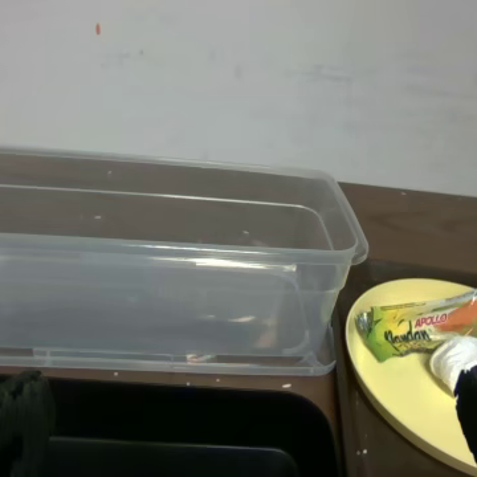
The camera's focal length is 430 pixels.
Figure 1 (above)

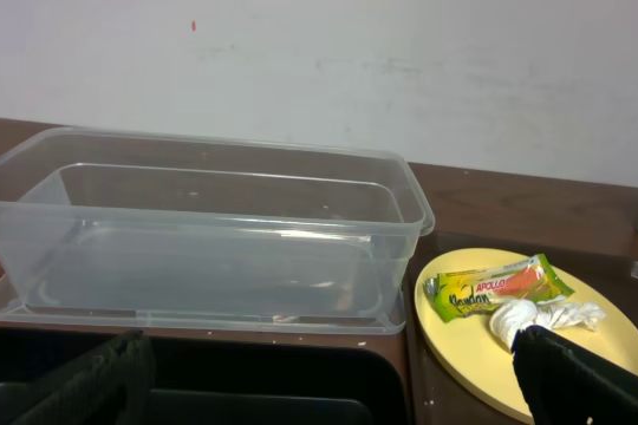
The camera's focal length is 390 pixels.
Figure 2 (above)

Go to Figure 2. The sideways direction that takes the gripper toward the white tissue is right.
